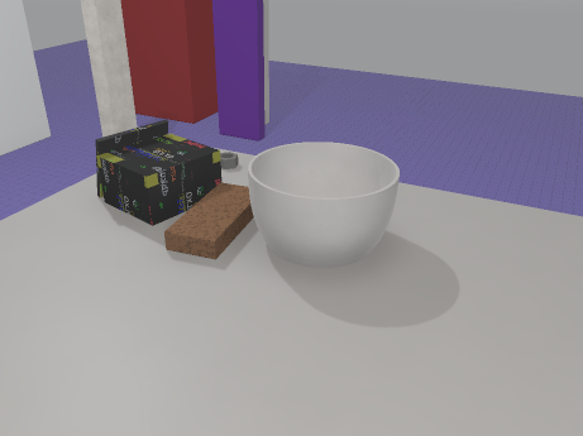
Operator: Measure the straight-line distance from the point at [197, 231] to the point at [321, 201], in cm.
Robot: 13.5 centimeters.
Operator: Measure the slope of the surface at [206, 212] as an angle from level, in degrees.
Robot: 0°.
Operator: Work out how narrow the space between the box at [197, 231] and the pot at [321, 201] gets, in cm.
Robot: 1.6 centimeters.
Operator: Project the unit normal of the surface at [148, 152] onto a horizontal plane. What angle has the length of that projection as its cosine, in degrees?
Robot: 90°.
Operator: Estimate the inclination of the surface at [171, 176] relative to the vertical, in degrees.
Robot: 1°.
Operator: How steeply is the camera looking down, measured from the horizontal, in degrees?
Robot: 27°.
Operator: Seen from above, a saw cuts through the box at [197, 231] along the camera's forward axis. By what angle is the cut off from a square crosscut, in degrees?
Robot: 71°.
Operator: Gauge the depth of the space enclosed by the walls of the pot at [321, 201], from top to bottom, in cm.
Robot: 7.3 centimeters.
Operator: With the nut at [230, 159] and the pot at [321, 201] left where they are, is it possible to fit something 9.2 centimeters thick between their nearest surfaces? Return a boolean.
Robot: True
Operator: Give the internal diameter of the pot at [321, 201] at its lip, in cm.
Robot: 13.7 centimeters.
